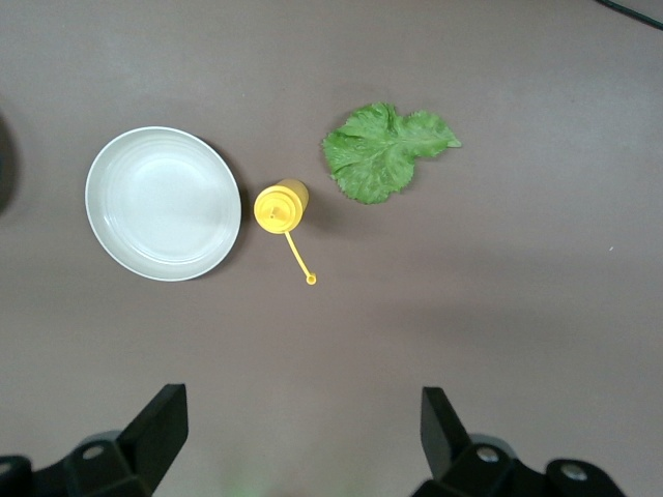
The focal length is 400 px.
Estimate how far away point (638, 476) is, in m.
0.637
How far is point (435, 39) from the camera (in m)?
0.484
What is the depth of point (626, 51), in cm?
48.7
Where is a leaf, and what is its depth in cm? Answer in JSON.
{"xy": [371, 152], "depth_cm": 50.8}
